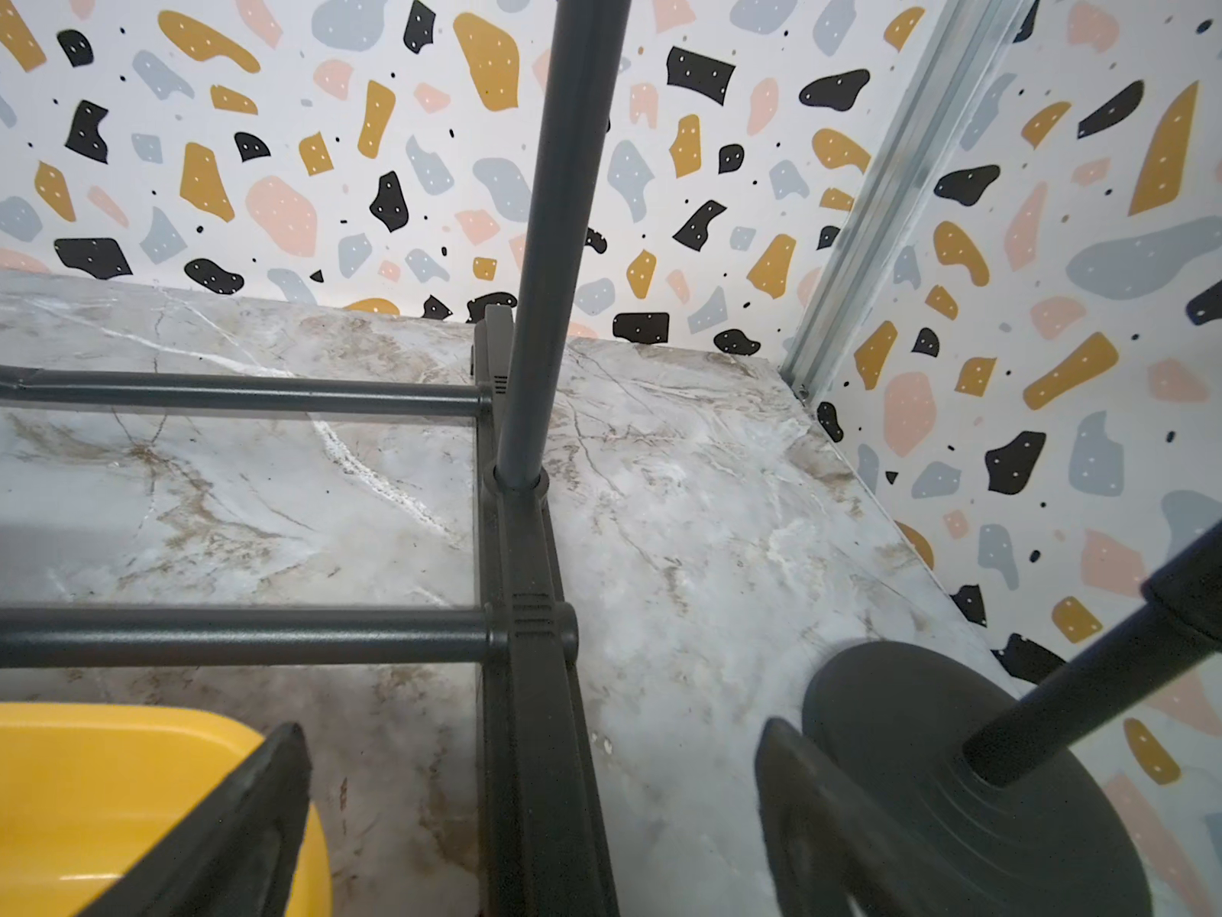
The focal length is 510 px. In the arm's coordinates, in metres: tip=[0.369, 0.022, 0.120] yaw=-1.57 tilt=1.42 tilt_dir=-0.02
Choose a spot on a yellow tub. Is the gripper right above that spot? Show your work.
Yellow tub: pixel (18, 800)
Where the gripper would land: below the picture
Gap right in the picture ≈ -0.129 m
Gap up in the picture ≈ 0.011 m
Picture right, in the arm's axes = (cos(yaw), sin(yaw)) = (cos(-1.57), sin(-1.57)) = (0.001, -1.000)
Picture up, in the arm's axes = (-sin(yaw), cos(yaw)) = (1.000, 0.001)
Move = gap right × picture right + gap up × picture up = -0.129 × (0.001, -1.000) + 0.011 × (1.000, 0.001) = (0.011, 0.129) m
New position = tip + move = (0.369, 0.022) + (0.011, 0.129) = (0.380, 0.151) m
Length of the move = √(0.011² + 0.129²) = 0.129 m
Lined up (within 0.02 m)? 0.129 ≥ 0.02, so no
